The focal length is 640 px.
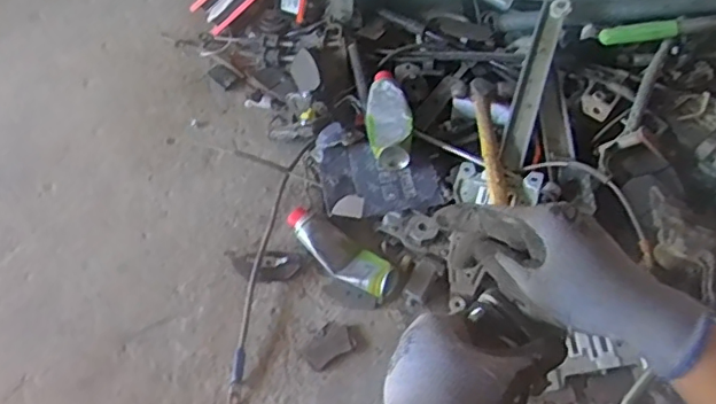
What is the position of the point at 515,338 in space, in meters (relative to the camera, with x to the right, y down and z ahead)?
(0.105, 0.090, 0.436)

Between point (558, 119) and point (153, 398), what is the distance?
76.1cm

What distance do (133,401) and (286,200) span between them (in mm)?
399

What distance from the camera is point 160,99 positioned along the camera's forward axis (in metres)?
1.233

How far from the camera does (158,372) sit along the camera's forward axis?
3.138 feet

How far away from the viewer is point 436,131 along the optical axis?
1.061 metres

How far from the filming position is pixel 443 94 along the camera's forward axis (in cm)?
109.9

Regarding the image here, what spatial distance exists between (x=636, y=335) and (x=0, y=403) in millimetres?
882

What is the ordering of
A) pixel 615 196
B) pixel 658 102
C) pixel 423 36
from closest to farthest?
pixel 615 196, pixel 658 102, pixel 423 36

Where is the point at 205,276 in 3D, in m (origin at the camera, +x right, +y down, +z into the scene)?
(-0.245, 0.119, 1.034)

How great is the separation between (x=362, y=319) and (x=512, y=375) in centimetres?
60.1

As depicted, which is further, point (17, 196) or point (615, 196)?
point (17, 196)

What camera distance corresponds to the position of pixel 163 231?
1.088m

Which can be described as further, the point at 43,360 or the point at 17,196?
the point at 17,196

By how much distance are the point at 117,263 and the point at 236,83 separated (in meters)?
0.411

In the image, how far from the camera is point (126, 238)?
1069mm

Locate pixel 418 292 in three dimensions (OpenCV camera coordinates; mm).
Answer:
(94, 141, 1018)

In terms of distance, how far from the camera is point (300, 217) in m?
1.062

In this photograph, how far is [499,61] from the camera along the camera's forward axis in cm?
115.7

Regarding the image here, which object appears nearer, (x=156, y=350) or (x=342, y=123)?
(x=156, y=350)

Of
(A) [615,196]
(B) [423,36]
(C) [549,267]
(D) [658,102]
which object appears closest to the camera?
(C) [549,267]

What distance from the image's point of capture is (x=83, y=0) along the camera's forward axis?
1375mm

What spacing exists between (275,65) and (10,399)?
0.725m
